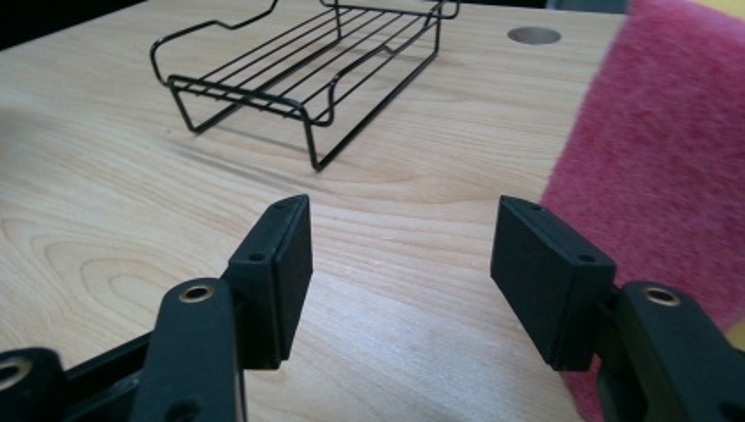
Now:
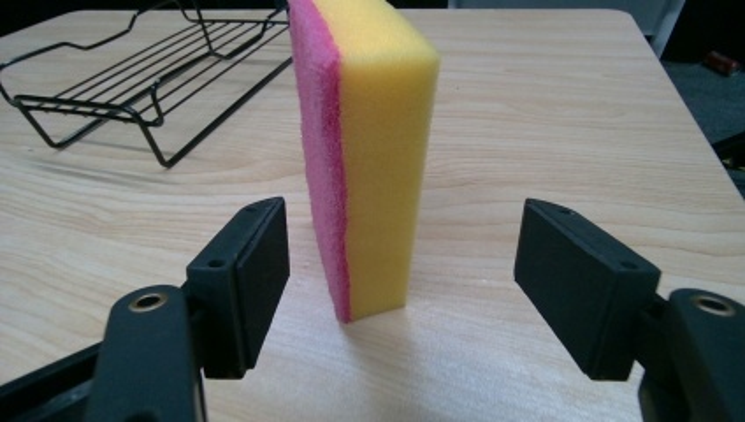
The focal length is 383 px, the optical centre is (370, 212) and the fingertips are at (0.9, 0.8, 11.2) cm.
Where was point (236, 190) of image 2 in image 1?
[403, 211]
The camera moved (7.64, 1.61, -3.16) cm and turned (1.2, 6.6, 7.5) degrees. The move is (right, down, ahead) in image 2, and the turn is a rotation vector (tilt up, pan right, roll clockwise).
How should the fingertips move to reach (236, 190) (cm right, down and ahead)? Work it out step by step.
Match in image 1: (403, 211)
Lens distortion: small
Corrected for the turn = (403, 211) rotated by (-1.2, -6.6, -7.5) degrees = (359, 218)
Disparity in x = 359 - 236 = 123 px
Pixels from centre = 359 - 370 = -11 px
Depth = (focal length · move right - pixels from centre · move ahead) / disparity = (383 · 7.64 - (-11) · (-3.16)) / 123 = (2926.12 - 34.76) / 123 = 2891.36 / 123 = 23.5 cm
Right of the camera = (x - centre x) · depth / focal length = (236 - 370) · 23.5 / 383 = -8.2 cm
Down from the camera = (y - centre y) · depth / focal length = (190 - 212) · 23.5 / 383 = -1.3 cm
From the fingertips = (right, down, depth) - fingertips = (-8.2, -1.3, 23.5) - (0.9, 0.8, 11.2) = (-9.1, -2.1, 12.3) cm
Between the fingers? no
